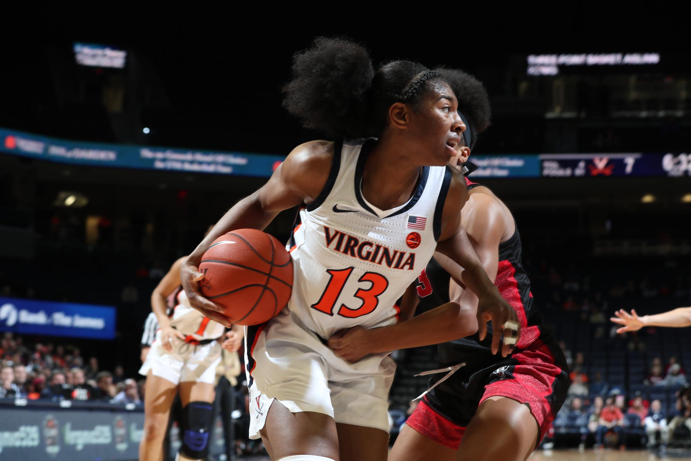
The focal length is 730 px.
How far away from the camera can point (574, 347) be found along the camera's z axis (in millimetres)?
18469

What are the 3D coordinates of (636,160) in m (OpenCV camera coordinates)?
(8.17, -1.96, 20.56)

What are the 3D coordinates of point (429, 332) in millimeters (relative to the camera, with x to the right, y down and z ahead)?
(298, 362, 2602)

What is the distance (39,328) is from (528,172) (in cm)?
1360

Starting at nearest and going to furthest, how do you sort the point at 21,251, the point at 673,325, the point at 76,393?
the point at 673,325
the point at 76,393
the point at 21,251

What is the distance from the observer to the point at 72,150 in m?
20.5

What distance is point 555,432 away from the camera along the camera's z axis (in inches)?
562

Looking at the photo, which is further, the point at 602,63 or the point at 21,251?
the point at 602,63

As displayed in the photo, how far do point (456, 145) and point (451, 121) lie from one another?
203 millimetres

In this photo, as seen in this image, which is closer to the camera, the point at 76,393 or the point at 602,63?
the point at 76,393

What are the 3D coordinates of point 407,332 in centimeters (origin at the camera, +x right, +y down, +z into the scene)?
(22, 36, 262)

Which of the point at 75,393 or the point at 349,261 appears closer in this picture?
the point at 349,261

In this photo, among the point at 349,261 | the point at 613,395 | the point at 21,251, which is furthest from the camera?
the point at 21,251

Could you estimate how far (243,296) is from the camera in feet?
8.05

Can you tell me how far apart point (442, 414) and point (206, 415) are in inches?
117

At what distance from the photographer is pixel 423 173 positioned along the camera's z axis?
8.54ft

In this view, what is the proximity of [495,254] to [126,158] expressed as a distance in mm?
19610

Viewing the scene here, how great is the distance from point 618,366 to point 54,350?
14.2m

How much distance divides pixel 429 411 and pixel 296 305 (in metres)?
0.85

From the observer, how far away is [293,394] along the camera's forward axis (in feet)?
8.05

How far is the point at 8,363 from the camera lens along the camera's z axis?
957 centimetres

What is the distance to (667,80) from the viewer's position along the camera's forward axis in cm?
2412

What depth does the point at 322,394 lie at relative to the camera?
8.06 ft
